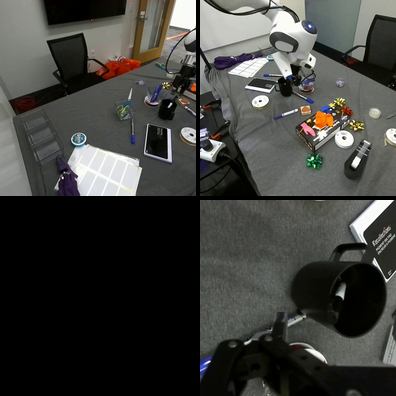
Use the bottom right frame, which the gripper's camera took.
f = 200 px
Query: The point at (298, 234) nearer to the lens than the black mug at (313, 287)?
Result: No
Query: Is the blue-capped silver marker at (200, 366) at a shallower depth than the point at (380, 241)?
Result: Yes
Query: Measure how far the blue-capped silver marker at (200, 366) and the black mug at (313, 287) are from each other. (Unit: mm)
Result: Roughly 164 mm
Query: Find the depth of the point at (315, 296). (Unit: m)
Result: Roughly 0.216 m
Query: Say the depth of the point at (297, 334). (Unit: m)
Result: Roughly 0.303 m
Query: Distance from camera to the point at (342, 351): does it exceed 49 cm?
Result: No
